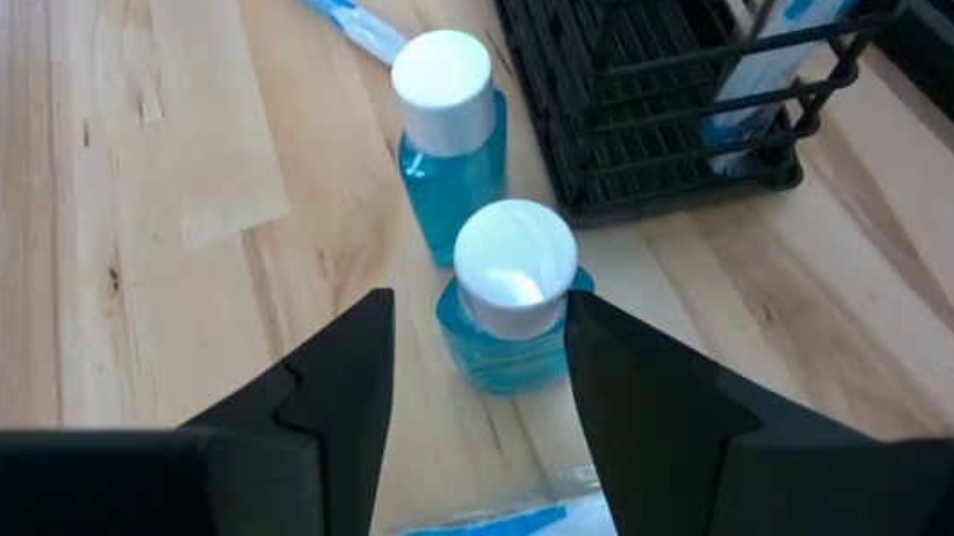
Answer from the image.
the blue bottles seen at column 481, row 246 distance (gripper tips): 1.2 centimeters
